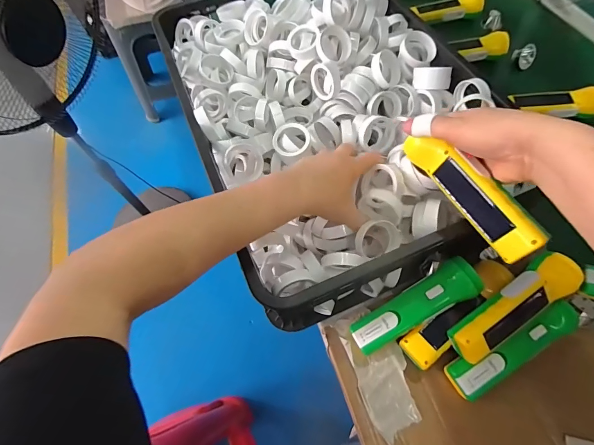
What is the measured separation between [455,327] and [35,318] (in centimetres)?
39.9

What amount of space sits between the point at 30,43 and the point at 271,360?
107.8 centimetres

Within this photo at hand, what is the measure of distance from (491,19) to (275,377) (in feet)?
3.960

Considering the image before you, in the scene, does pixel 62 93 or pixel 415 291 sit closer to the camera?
pixel 415 291

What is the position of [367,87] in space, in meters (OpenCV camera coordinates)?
(0.109, -0.208, 0.498)

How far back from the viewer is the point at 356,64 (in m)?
0.512

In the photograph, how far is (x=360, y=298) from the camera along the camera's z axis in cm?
44.6

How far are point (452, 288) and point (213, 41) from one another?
21.42 inches

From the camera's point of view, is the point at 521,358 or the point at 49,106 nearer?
the point at 521,358

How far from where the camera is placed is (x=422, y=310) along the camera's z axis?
1.265 ft

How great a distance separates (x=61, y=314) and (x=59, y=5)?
0.686 metres

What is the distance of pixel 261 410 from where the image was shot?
44.54 inches

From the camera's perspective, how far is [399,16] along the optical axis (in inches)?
20.72

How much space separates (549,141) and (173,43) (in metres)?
0.596

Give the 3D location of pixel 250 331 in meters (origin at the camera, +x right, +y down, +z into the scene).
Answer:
(-0.169, 0.400, 1.180)

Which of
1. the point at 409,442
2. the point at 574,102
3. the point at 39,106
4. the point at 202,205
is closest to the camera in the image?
the point at 202,205

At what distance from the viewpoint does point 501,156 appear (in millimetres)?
284

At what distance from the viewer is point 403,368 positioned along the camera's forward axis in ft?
1.322

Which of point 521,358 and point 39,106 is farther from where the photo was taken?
point 39,106

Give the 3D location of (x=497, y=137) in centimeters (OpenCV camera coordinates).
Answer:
(17.4, -7.4, 28.2)

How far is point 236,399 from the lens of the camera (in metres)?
1.017

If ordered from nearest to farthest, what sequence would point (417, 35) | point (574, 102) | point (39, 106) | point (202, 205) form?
1. point (202, 205)
2. point (417, 35)
3. point (574, 102)
4. point (39, 106)

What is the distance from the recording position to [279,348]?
1.173 metres
